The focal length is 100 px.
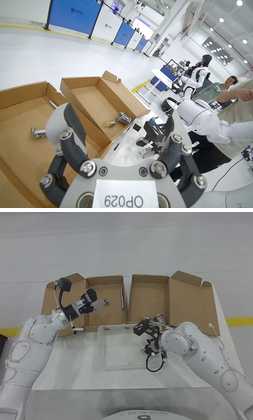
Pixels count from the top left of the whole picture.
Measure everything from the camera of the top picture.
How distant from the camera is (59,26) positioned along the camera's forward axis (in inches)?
89.56

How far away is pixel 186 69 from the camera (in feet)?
12.284

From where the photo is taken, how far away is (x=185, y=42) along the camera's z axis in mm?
6037

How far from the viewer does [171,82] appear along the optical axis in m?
2.363

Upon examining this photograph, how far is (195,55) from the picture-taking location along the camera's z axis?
591.2cm

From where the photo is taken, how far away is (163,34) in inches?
217.39

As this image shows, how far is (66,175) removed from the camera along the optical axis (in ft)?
0.769

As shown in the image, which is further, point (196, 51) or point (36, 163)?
point (196, 51)

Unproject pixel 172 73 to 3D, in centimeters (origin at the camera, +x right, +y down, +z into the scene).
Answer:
(141.1, -93.9, 262.7)

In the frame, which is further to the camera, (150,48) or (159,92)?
(150,48)

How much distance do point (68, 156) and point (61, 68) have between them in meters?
1.825

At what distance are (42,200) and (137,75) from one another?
3473mm

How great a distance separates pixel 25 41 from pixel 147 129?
7.733 feet

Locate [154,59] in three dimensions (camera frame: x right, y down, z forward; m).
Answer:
(2.242, -3.272, 6.566)

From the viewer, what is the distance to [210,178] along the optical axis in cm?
188.5

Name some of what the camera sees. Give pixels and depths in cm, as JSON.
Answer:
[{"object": "ribbed metal cylinder", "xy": [123, 118], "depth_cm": 45.2}, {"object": "yellowish capsule", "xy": [109, 124], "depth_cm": 40.9}, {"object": "flat drilled bracket", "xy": [38, 134], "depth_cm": 24.7}]

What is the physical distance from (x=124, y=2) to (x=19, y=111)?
6.610 meters

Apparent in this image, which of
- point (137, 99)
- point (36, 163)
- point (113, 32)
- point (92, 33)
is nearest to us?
point (36, 163)
